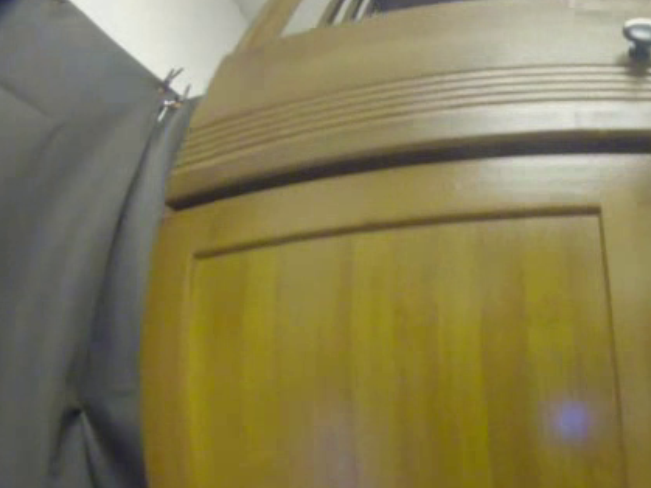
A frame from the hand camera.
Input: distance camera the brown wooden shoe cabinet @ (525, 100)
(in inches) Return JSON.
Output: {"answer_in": 9.1}
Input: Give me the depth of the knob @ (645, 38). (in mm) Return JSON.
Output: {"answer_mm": 220}
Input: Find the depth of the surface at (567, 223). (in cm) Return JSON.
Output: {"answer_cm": 19.6}
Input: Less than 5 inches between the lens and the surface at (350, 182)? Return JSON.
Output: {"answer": false}
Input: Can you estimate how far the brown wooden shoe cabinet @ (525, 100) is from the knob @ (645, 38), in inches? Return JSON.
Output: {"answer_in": 3.3}
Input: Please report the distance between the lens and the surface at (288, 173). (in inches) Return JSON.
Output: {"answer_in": 10.3}
